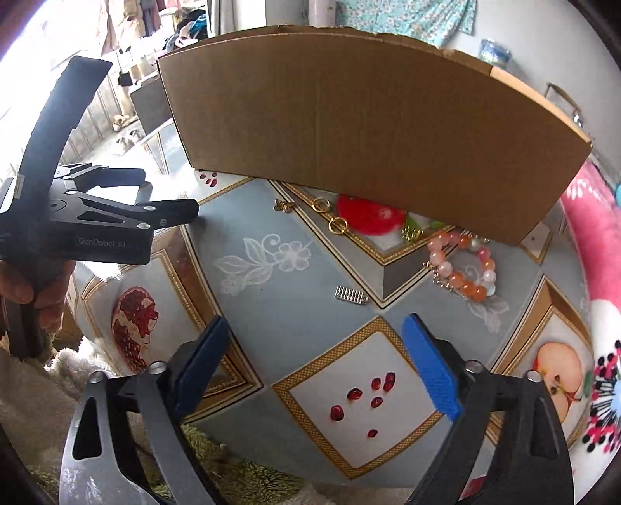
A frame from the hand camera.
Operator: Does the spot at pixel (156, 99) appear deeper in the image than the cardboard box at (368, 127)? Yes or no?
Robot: Yes.
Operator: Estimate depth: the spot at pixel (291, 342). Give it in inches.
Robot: 4.3 in.
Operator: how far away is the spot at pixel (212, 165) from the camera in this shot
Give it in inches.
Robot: 6.4 in.
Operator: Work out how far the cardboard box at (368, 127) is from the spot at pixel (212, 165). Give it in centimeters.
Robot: 12.2 cm.
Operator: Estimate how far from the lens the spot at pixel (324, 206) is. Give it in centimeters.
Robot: 15.4 cm.
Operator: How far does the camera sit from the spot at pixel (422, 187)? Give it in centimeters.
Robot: 12.5 cm.
